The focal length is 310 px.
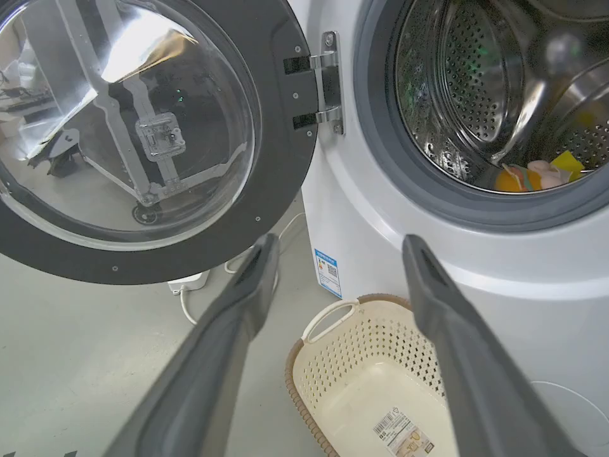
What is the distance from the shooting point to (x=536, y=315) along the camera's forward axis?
0.345 metres

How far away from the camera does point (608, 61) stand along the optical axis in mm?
455

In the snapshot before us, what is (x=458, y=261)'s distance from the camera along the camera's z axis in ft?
1.372

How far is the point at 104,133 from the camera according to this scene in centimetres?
35.2

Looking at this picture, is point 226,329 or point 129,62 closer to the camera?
point 226,329

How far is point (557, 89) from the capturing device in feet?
1.742

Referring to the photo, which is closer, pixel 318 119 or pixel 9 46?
pixel 9 46

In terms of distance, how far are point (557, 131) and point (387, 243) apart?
43.0cm

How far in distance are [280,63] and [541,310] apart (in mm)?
439

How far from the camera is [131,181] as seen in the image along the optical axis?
1.253ft

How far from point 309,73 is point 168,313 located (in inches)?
26.40

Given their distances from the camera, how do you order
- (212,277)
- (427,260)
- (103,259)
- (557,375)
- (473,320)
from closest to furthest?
(473,320), (427,260), (557,375), (103,259), (212,277)

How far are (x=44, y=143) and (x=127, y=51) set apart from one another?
0.439ft

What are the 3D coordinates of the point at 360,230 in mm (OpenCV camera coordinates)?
(97, 4, 531)

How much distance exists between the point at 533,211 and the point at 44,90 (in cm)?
52.4

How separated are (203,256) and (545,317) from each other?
0.466m

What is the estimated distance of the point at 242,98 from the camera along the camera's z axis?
38.1 cm

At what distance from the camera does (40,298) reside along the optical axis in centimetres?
93.1

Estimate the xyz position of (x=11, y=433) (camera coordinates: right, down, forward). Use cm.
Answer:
(-55.1, 38.5, 59.2)

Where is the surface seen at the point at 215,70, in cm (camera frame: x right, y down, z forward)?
(-10.1, -18.0, 35.8)

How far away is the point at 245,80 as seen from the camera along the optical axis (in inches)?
14.89

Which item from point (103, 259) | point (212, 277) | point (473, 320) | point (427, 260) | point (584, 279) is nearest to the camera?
point (473, 320)

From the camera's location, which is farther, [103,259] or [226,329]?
[103,259]
